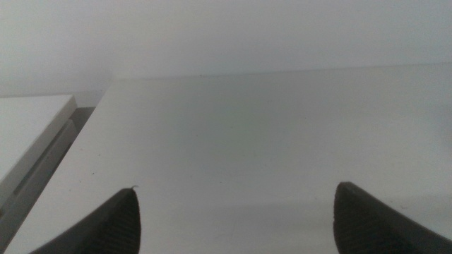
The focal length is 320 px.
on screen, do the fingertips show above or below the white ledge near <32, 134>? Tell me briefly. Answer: In the image, the fingertips are below the white ledge near <32, 134>.
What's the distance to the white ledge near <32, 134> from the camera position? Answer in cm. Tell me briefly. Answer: Close to 47 centimetres.
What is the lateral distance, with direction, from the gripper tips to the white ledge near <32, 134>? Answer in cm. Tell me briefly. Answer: Roughly 28 centimetres left.
